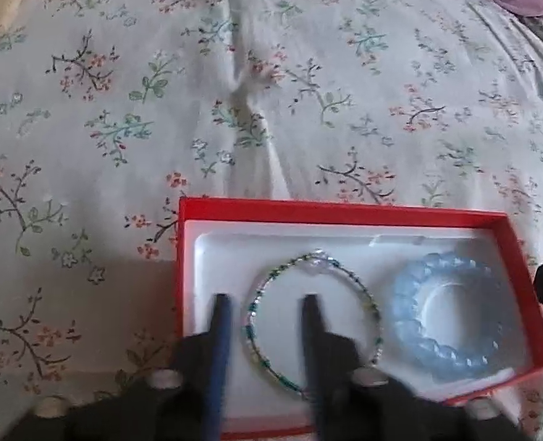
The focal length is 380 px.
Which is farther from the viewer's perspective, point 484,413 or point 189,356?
point 189,356

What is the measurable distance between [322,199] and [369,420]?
0.545 ft

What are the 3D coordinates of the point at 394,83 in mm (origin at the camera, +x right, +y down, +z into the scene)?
(103, -115, 292)

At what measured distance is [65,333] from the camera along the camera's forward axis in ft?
0.507

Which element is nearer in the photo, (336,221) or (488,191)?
(336,221)

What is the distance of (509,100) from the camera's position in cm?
32.6

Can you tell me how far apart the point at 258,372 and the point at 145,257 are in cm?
8.6

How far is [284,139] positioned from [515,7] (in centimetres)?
62.6

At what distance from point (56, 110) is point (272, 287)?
0.647ft

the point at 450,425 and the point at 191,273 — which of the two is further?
the point at 191,273

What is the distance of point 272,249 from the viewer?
6.48 inches

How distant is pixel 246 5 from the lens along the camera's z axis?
0.270m

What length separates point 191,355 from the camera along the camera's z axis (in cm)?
8.9

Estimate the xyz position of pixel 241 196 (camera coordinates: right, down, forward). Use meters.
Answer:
(-0.017, -0.014, 0.213)

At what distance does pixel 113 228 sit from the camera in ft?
0.616

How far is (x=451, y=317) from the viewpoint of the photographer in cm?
17.0

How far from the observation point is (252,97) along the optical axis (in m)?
0.251

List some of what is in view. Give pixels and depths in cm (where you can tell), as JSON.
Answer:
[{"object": "pale blue bead bracelet", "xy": [404, 311]}, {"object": "thin green-beaded bracelet", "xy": [319, 260]}, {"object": "red box", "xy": [342, 214], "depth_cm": 16.7}]
